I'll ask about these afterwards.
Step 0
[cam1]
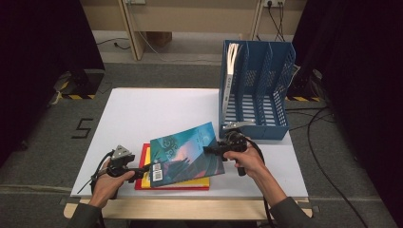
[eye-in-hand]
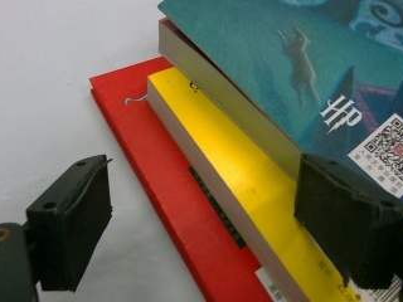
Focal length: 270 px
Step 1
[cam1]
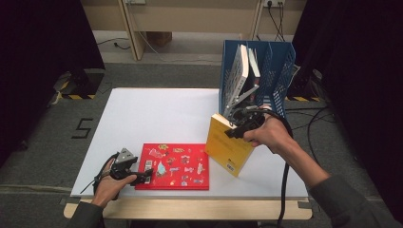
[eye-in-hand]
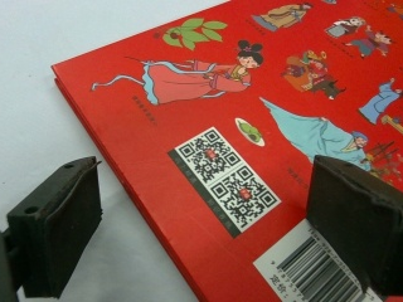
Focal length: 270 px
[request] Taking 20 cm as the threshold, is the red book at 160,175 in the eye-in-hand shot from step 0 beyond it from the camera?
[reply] No
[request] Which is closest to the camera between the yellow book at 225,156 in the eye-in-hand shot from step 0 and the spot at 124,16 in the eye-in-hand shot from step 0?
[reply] The yellow book at 225,156 in the eye-in-hand shot from step 0 is nearer.
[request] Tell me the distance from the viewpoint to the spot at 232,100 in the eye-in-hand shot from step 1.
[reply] The camera is 13.1 cm from the spot at 232,100 in the eye-in-hand shot from step 1.
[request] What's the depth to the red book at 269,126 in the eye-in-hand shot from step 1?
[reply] Maybe 12.6 cm.
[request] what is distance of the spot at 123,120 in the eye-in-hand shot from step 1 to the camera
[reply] I'd say 11.7 cm.
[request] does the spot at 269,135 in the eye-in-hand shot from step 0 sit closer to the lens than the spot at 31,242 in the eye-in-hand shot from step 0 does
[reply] No
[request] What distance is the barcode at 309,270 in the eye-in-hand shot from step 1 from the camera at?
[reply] I'd say 9.6 cm.
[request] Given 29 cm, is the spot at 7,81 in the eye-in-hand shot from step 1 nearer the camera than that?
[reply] Yes
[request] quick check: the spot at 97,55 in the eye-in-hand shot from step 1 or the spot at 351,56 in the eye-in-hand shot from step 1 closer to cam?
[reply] The spot at 97,55 in the eye-in-hand shot from step 1 sits closer.
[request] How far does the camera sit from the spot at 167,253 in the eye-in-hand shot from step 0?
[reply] That's 11.7 cm.
